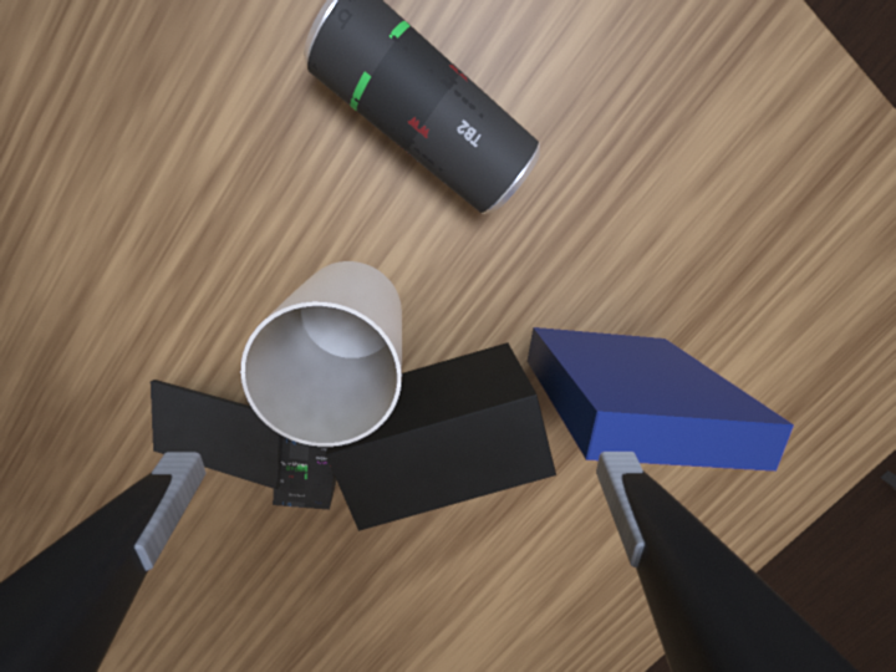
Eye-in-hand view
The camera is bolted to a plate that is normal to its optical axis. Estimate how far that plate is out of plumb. 71 deg
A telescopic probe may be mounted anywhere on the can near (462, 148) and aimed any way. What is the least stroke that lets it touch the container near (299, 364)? 3 inches
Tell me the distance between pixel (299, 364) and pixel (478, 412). 5 inches
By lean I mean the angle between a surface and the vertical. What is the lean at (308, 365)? 1 deg
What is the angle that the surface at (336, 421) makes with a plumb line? 1 deg
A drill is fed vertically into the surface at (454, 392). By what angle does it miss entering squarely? 90 deg
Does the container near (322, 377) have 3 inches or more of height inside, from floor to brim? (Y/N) Y
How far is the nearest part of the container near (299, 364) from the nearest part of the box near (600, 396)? 4 inches
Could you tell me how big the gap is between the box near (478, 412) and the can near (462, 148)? 4 inches
